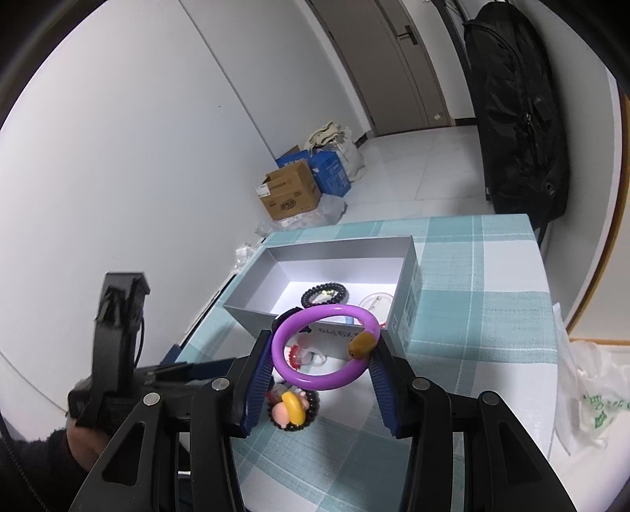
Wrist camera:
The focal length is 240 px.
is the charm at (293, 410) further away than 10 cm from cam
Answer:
yes
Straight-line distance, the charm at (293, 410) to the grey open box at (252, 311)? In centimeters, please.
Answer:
Approximately 9.7 cm.
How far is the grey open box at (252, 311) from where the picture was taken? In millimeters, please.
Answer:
Close to 217 mm.
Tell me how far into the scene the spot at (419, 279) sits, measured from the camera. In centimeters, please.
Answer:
It's 21.7 cm away.
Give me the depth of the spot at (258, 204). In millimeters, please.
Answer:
It's about 1264 mm away.
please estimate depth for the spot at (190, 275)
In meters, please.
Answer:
I'd say 0.992 m.
